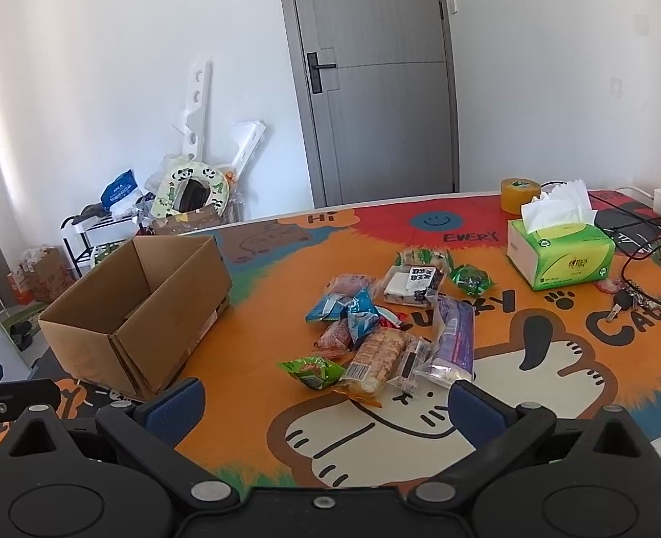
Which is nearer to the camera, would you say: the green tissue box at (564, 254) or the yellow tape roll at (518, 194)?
green tissue box
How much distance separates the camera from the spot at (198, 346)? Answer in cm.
43.3
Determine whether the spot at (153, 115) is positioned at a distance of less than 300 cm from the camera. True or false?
true
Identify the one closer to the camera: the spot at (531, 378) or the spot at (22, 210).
spot at (531, 378)
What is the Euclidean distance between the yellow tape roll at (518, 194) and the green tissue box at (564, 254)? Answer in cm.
25.8
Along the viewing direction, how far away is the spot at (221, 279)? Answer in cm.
46.3
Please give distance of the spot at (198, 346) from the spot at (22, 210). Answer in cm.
270.6
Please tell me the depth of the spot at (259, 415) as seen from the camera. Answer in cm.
33.3
